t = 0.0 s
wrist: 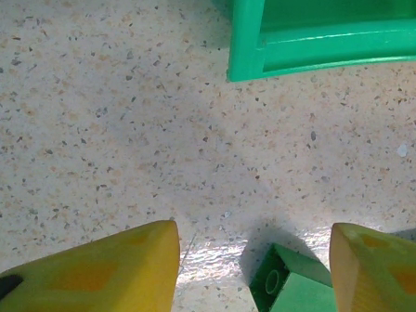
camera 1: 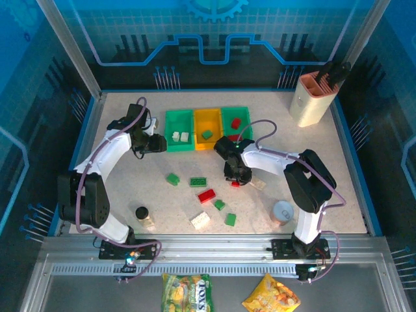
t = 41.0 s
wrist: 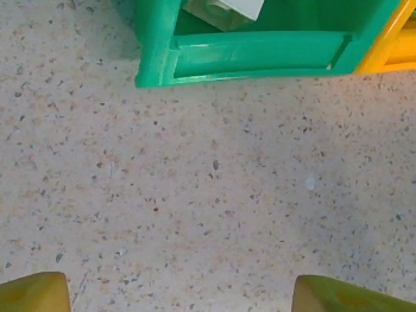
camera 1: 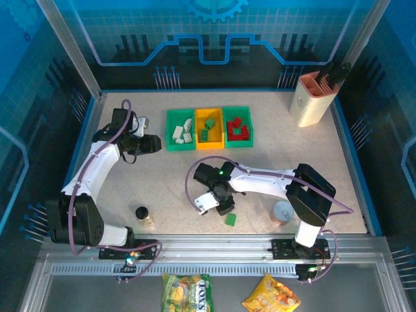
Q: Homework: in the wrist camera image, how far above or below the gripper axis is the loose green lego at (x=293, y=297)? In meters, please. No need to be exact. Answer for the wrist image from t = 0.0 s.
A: down 0.10
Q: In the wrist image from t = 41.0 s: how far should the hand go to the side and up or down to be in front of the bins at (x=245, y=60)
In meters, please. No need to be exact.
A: right 0.03, then up 0.00
